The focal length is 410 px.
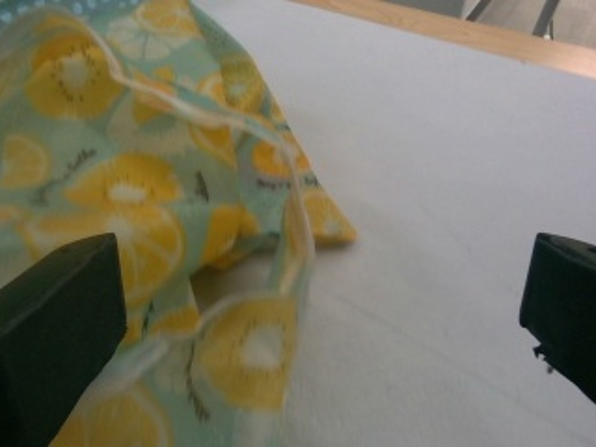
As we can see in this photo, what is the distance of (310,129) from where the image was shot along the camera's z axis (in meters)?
0.312

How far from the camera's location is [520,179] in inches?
10.83

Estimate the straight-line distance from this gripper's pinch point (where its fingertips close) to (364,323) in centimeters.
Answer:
11.0

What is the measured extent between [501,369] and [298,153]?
0.556ft

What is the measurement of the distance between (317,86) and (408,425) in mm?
269

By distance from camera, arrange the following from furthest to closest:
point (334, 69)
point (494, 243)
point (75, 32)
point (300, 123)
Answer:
point (334, 69), point (300, 123), point (494, 243), point (75, 32)

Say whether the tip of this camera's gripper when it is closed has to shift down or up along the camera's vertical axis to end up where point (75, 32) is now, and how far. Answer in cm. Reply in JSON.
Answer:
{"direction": "up", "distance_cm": 9.2}

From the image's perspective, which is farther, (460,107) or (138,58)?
(460,107)

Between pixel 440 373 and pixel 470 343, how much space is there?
2.3 cm

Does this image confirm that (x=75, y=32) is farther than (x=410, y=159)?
No

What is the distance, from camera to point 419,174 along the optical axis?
280mm

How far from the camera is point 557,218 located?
0.253 metres

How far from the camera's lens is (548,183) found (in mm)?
273

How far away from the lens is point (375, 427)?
181mm

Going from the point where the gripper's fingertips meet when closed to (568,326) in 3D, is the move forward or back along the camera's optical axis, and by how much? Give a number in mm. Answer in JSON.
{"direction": "back", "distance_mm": 33}

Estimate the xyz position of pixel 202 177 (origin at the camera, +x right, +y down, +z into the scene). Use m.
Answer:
(-0.041, -0.020, 0.173)

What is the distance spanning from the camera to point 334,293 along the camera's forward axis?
21.9 centimetres

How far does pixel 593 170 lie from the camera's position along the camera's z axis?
279 mm

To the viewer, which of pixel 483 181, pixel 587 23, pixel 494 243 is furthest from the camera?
pixel 587 23

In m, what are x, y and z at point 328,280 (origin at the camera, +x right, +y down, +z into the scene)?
(0.017, 0.031, 0.224)

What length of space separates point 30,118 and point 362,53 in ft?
0.972

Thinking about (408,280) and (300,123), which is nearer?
(408,280)

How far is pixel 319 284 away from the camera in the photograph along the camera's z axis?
0.222 metres

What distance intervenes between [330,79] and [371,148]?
9.6cm

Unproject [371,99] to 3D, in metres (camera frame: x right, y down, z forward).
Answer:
(0.060, -0.102, 0.336)

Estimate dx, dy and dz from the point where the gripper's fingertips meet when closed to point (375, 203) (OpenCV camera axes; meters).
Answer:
(0.045, -0.019, 0.150)

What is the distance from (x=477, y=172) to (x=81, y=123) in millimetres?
243
